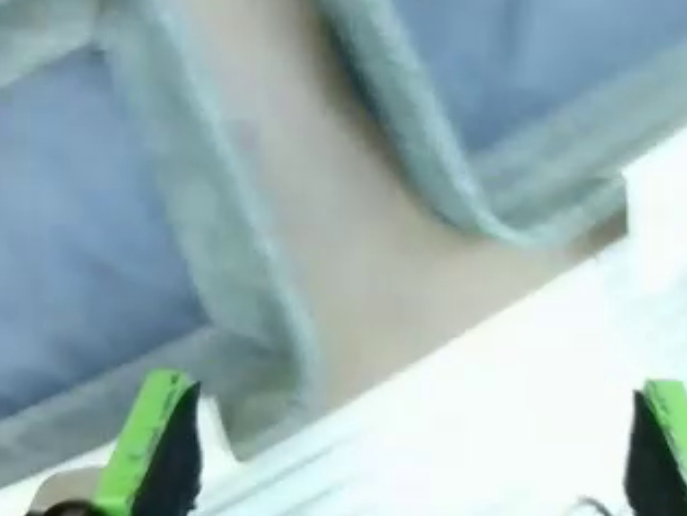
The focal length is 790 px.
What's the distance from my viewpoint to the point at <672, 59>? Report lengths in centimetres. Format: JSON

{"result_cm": 44.3}

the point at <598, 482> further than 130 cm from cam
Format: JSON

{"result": false}

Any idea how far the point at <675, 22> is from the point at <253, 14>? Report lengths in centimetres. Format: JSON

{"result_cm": 25.6}

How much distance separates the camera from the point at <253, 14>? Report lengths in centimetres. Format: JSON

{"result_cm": 40.5}

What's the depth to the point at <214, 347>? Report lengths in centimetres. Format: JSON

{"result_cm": 40.8}

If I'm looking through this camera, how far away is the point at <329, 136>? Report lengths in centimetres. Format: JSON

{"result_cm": 41.9}

